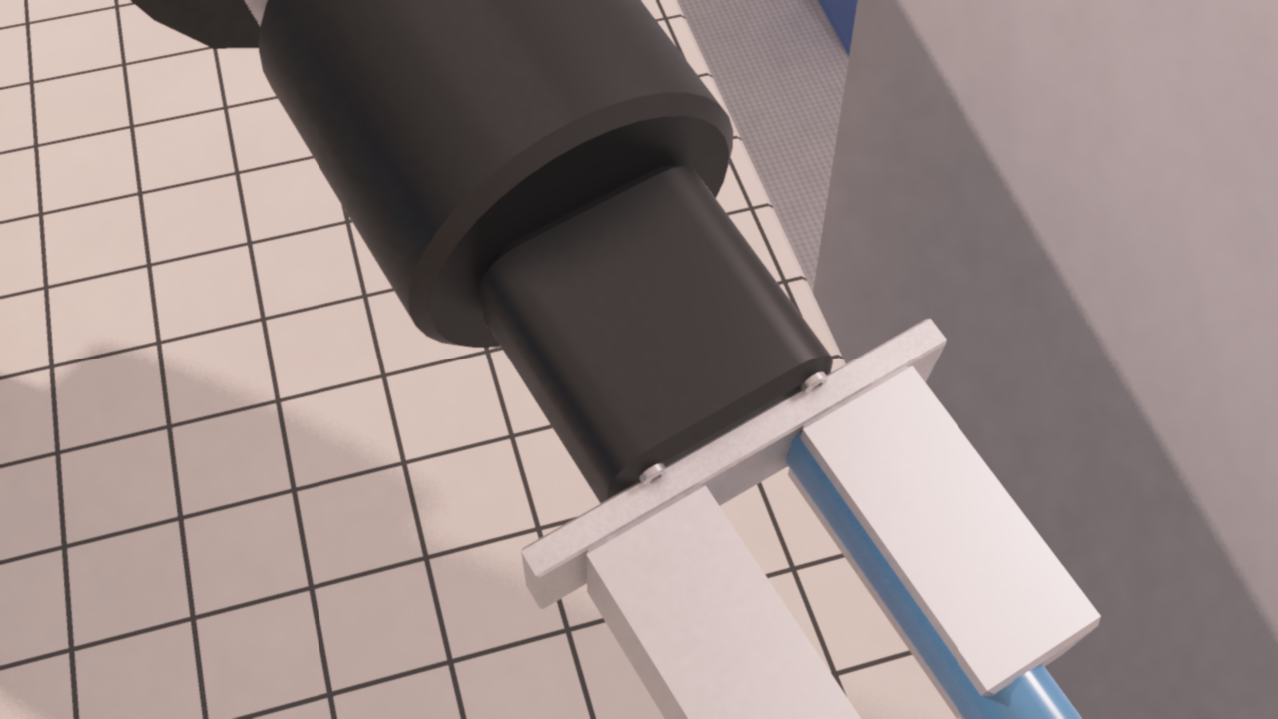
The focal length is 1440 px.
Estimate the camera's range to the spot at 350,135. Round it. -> approx. 11 inches
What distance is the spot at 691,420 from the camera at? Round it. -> approx. 10 inches
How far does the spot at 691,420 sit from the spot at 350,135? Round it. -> approx. 3 inches
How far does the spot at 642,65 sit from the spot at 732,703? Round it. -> approx. 4 inches
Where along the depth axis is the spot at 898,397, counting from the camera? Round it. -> approx. 10 inches
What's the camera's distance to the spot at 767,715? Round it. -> approx. 9 inches
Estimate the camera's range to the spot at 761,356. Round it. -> approx. 10 inches
